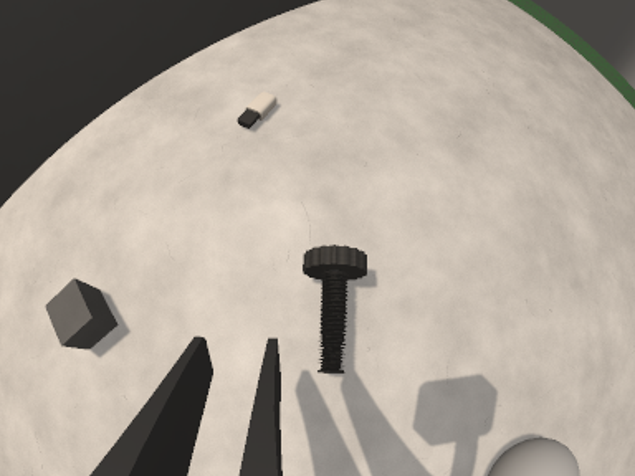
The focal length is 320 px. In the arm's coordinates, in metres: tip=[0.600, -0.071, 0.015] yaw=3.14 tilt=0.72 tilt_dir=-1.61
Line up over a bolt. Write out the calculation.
Bolt: pixel (333, 296)
Where the gripper would land if lowered straight down: (264, 357)
Gap right in the picture ≈ 0.041 m
Gap up in the picture ≈ 0.034 m
Picture right, in the arm's axes = (cos(yaw), sin(yaw)) = (cos(3.14), sin(3.14)) = (-1.000, 0.002)
Picture up, in the arm's axes = (-sin(yaw), cos(yaw)) = (-0.002, -1.000)
Move = gap right × picture right + gap up × picture up = 0.041 × (-1.000, 0.002) + 0.034 × (-0.002, -1.000) = (-0.041, -0.034) m
Goal = tip + move = (0.600, -0.071) + (-0.041, -0.034) = (0.559, -0.105) m
Distance to move = √((-0.041)² + (-0.034)²) = 0.053 m
Lined up before moving (within 0.02 m)? 0.053 ≥ 0.02, so no
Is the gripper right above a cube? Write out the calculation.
Cube: pixel (80, 314)
Where the gripper would land if lowered straight down: (264, 357)
Gap right in the picture ≈ -0.116 m
Gap up in the picture ≈ 0.018 m
Picture right, in the arm's axes = (cos(yaw), sin(yaw)) = (cos(3.14), sin(3.14)) = (-1.000, 0.002)
Picture up, in the arm's axes = (-sin(yaw), cos(yaw)) = (-0.002, -1.000)
Move = gap right × picture right + gap up × picture up = -0.116 × (-1.000, 0.002) + 0.018 × (-0.002, -1.000) = (0.116, -0.018) m
Goal = tip + move = (0.600, -0.071) + (0.116, -0.018) = (0.716, -0.089) m
Distance to move = √(0.116² + (-0.018)²) = 0.117 m
Lined up (within 0.02 m)? 0.117 ≥ 0.02, so no
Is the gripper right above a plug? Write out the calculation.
Plug: pixel (257, 109)
Where the gripper would land if lowered straight down: (264, 357)
Gap right in the picture ≈ -0.010 m
Gap up in the picture ≈ 0.190 m
Picture right, in the arm's axes = (cos(yaw), sin(yaw)) = (cos(3.14), sin(3.14)) = (-1.000, 0.002)
Picture up, in the arm's axes = (-sin(yaw), cos(yaw)) = (-0.002, -1.000)
Move = gap right × picture right + gap up × picture up = -0.010 × (-1.000, 0.002) + 0.190 × (-0.002, -1.000) = (0.010, -0.190) m
Goal = tip + move = (0.600, -0.071) + (0.010, -0.190) = (0.610, -0.261) m
Distance to move = √(0.010² + (-0.190)²) = 0.190 m
Lined up (within 0.02 m)? 0.190 ≥ 0.02, so no
